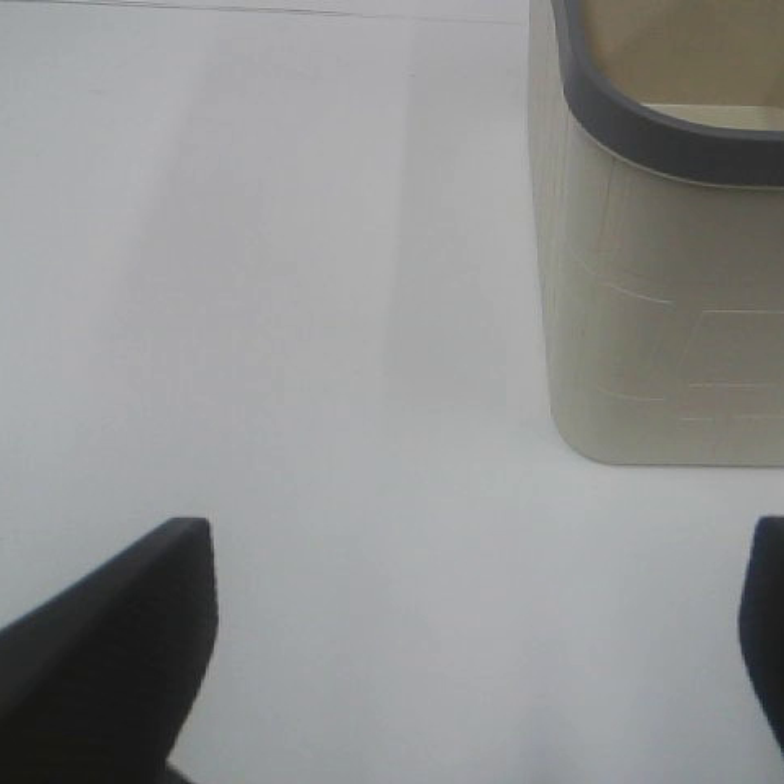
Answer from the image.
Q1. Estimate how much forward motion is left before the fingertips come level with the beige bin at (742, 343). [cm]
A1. approximately 20.6 centimeters

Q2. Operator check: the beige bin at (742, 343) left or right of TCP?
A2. right

